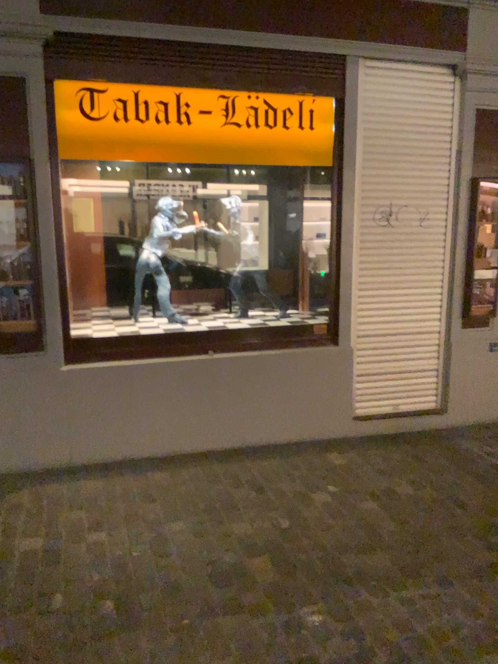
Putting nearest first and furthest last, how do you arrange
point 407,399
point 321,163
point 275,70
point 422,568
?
1. point 422,568
2. point 275,70
3. point 321,163
4. point 407,399

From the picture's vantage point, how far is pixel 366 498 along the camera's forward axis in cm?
312

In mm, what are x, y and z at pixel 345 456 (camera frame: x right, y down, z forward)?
(643, 873, 3662)

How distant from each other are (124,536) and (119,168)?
217cm

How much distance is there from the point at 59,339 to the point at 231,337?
112 cm

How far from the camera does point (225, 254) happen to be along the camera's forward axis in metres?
3.98

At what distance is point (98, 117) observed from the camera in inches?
130

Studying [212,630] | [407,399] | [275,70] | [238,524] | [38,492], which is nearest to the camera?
[212,630]

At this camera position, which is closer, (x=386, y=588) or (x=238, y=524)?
(x=386, y=588)

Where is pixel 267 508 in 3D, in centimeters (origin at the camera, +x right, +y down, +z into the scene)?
(10, 99, 299)

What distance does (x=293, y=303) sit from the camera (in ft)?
15.1

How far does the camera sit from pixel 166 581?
2.38 metres

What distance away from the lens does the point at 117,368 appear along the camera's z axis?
3457 mm

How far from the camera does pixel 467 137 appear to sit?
12.8ft

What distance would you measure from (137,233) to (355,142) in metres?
1.58

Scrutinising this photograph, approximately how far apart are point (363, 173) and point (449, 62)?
953 mm

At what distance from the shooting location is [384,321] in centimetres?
402

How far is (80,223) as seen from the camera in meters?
3.38

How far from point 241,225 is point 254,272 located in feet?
1.19

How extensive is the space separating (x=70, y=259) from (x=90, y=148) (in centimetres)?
68

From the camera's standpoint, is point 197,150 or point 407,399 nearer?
point 197,150

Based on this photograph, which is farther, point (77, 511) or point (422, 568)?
point (77, 511)

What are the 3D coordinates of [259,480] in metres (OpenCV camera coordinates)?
(0.07, 0.93, 3.31)
